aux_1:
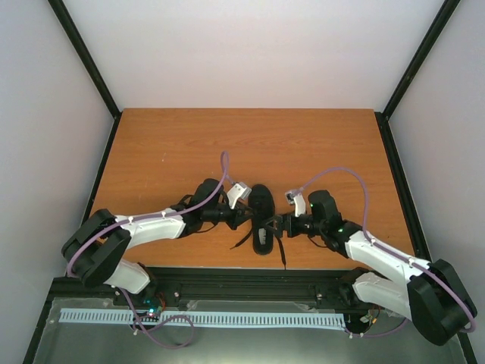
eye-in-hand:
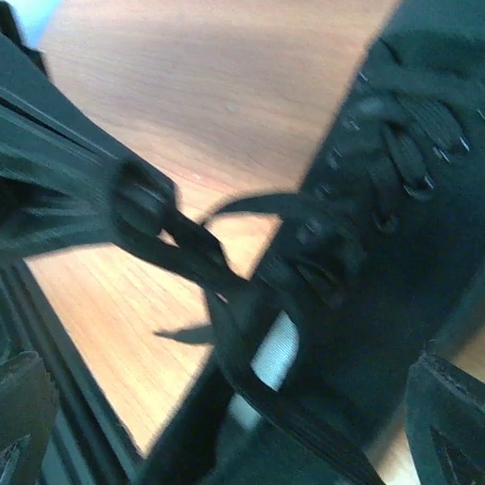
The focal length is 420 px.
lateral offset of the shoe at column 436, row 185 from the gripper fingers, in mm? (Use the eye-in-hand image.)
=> right 68 mm
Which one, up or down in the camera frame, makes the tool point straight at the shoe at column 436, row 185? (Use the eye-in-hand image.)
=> up
